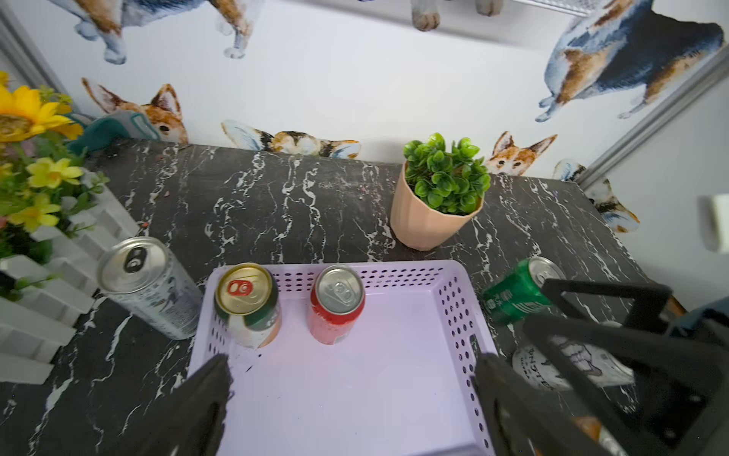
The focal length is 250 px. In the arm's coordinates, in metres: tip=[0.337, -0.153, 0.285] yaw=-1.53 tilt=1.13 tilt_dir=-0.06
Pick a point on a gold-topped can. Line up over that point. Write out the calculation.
Gold-topped can: at (246, 295)
Spot straight below the gripper: (311, 412)
Error right in the picture ≈ -0.082 m
Error up in the picture ≈ 0.087 m
Picture right, in the arm's axes = (cos(yaw), sin(yaw)) = (cos(-1.53), sin(-1.53)) = (0.041, -0.999)
Picture up, in the arm's axes = (-sin(yaw), cos(yaw)) = (0.999, 0.041)
Move = error right × picture right + error up × picture up = -0.082 × (0.041, -0.999) + 0.087 × (0.999, 0.041) = (0.084, 0.085) m
New position = tip + move = (0.337, -0.153) + (0.084, 0.085) = (0.421, -0.068) m
Length of the move = √(0.084² + 0.085²) = 0.120 m
Lined up to begin with (within 0.02 m)? 0.120 ≥ 0.02, so no
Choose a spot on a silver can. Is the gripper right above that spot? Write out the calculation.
Silver can: at (142, 277)
Spot straight below the gripper: (311, 412)
Error right in the picture ≈ -0.167 m
Error up in the picture ≈ 0.085 m
Picture right, in the arm's axes = (cos(yaw), sin(yaw)) = (cos(-1.53), sin(-1.53)) = (0.041, -0.999)
Picture up, in the arm's axes = (-sin(yaw), cos(yaw)) = (0.999, 0.041)
Move = error right × picture right + error up × picture up = -0.167 × (0.041, -0.999) + 0.085 × (0.999, 0.041) = (0.078, 0.170) m
New position = tip + move = (0.337, -0.153) + (0.078, 0.170) = (0.415, 0.017) m
Length of the move = √(0.078² + 0.170²) = 0.187 m
Lined up (within 0.02 m)? 0.187 ≥ 0.02, so no
